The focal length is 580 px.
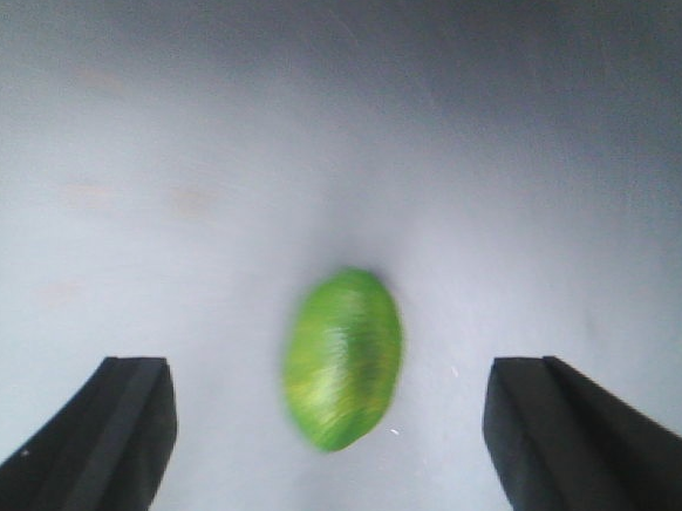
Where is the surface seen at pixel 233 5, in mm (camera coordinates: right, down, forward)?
(-54, -126, 290)

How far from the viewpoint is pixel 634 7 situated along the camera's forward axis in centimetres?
28.7

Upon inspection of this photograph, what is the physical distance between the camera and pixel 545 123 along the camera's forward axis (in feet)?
0.945

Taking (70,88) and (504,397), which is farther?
(70,88)

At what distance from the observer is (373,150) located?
29.0 centimetres

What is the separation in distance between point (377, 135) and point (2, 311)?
21.2 centimetres

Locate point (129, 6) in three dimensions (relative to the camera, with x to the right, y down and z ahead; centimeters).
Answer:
(-10.7, -12.7, 29.2)

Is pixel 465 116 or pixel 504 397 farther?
pixel 465 116

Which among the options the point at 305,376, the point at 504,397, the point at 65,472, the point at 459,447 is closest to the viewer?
the point at 65,472

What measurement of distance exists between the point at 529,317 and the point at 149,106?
21.8cm

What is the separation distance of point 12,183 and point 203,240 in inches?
4.03

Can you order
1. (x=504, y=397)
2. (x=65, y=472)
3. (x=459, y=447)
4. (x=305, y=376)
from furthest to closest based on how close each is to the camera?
(x=459, y=447), (x=305, y=376), (x=504, y=397), (x=65, y=472)

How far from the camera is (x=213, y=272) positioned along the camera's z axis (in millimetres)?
294

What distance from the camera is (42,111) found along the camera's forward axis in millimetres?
293

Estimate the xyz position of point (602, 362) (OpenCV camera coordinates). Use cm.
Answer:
(12.9, 5.3, 29.1)

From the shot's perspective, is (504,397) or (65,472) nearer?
(65,472)

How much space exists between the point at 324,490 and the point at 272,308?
96mm

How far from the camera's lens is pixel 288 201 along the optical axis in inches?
11.49

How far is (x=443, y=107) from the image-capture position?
28.9cm

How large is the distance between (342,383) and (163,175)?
0.451 feet

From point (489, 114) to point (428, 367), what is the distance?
130 millimetres

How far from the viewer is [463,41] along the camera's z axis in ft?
0.946

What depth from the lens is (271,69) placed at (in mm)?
290
